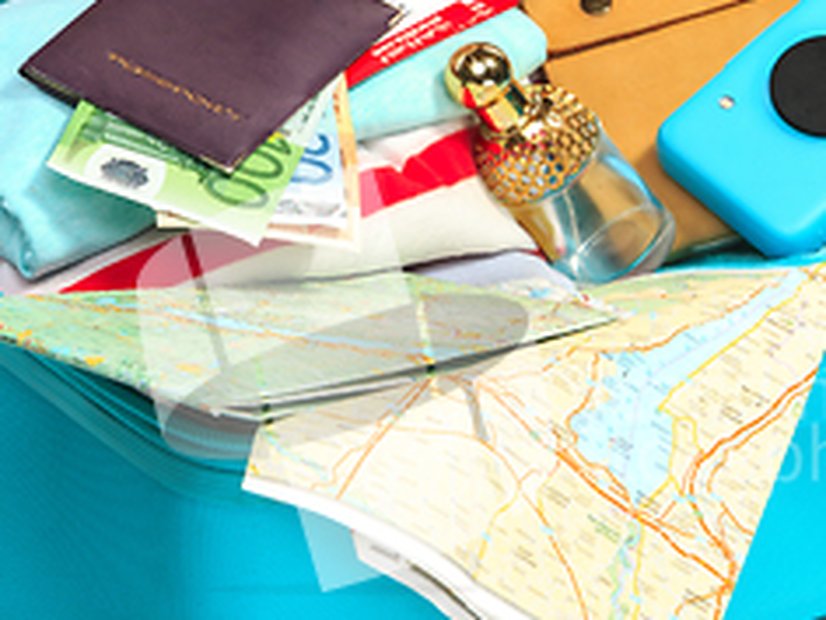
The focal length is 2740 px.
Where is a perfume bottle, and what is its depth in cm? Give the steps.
Pixel: (558, 173)
Edge pixels: (456, 54), (645, 271)
Apparent span = √((645 - 456)² + (271 - 54)²) = 288 px
Real span ≈ 11.0 cm
Depth = focal length × real span / apparent span = 2740 × 11.0 / 288 = 104.7 cm
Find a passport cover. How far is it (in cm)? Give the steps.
Pixel: (211, 43)
Edge pixels: (22, 71), (393, 15)
Apparent span = √((393 - 22)² + (71 - 15)²) = 375 px
Real span ≈ 13.6 cm
Depth = focal length × real span / apparent span = 2740 × 13.6 / 375 = 99.4 cm
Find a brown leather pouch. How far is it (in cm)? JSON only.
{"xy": [729, 8], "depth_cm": 113.8}
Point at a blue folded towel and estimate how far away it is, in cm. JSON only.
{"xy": [26, 124], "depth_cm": 95.8}
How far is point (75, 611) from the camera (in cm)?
95.8
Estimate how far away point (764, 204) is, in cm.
106.9
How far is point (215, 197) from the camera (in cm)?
94.6
